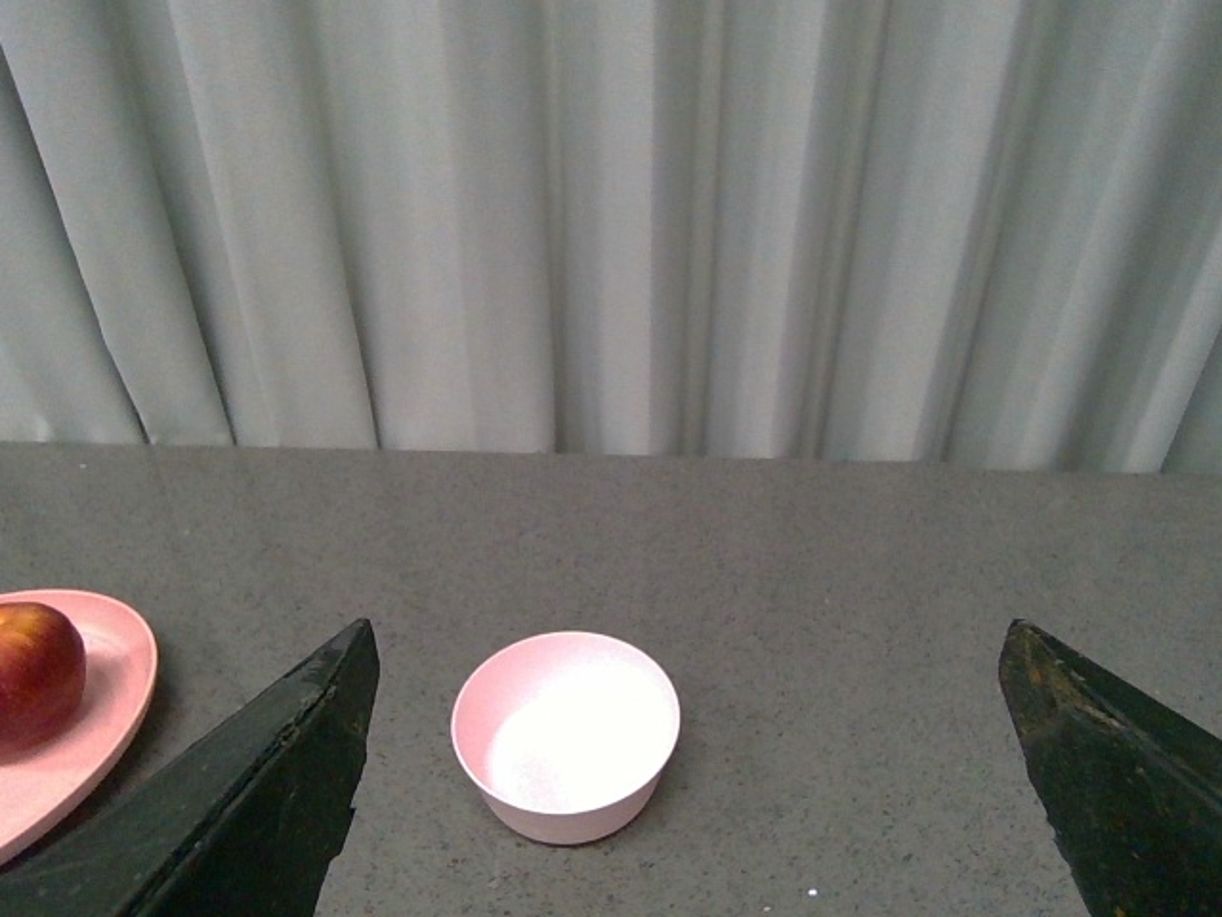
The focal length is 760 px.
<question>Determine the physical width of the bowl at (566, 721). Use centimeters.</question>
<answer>I'd estimate 12 centimetres.</answer>
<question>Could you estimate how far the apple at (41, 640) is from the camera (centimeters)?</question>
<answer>Around 41 centimetres.</answer>
